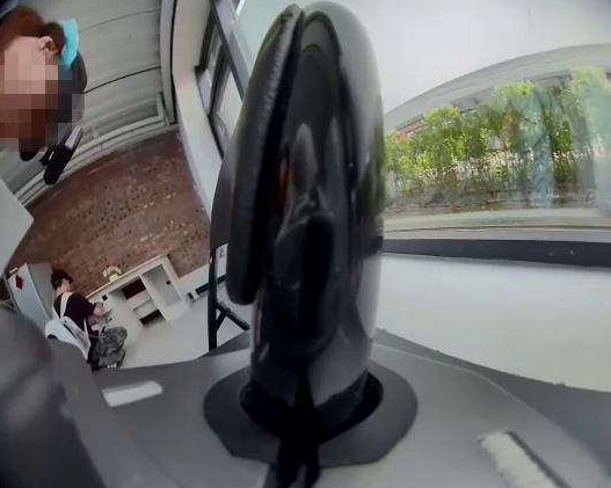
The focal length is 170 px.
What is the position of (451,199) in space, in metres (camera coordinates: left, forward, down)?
(-0.411, 0.397, -0.130)

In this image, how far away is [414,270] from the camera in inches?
16.25

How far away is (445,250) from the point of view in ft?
1.22

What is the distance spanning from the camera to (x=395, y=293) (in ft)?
1.22

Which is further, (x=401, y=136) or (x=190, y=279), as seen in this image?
(x=190, y=279)

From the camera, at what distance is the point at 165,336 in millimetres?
1435

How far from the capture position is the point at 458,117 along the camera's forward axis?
0.27m

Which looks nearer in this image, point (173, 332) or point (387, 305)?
point (387, 305)

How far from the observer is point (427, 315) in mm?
272

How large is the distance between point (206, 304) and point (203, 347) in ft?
2.90

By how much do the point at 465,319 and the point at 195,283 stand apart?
2828 millimetres

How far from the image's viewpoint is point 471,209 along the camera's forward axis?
1.176 feet

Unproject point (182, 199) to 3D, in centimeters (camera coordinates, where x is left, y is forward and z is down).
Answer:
(175.7, 223.3, -63.3)

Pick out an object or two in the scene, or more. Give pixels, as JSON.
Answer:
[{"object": "backrest", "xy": [305, 168]}]

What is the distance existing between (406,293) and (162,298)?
2.71 meters

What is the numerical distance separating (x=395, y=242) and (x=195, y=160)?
175.7 cm

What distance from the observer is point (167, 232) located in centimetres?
214.2

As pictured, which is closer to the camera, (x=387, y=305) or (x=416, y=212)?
(x=387, y=305)
